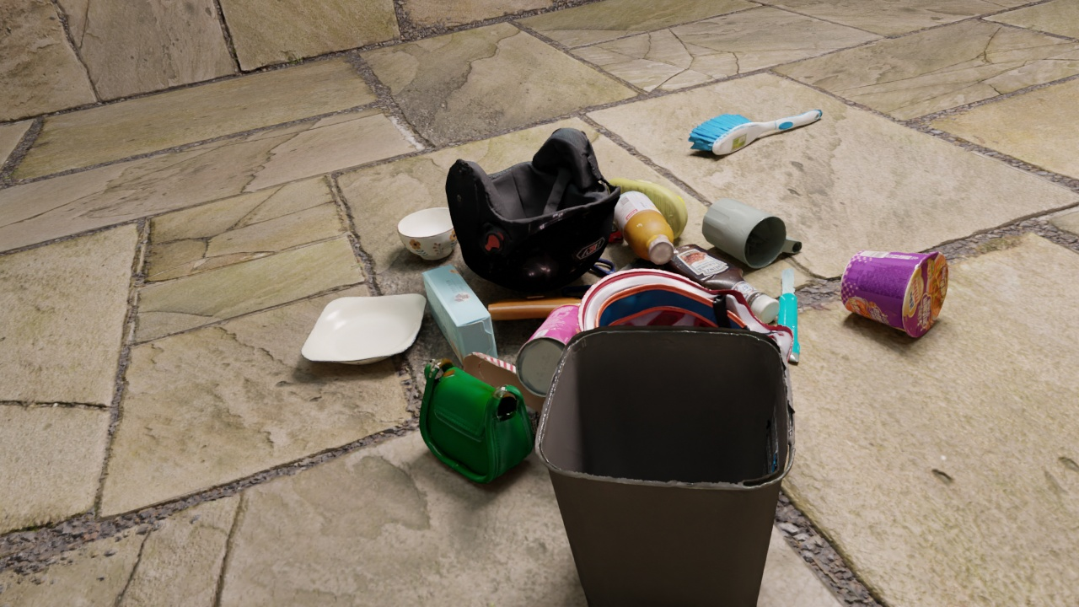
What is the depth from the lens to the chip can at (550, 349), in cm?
94.0
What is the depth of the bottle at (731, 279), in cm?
111.3
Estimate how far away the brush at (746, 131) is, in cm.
159.8
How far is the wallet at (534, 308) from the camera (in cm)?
110.3
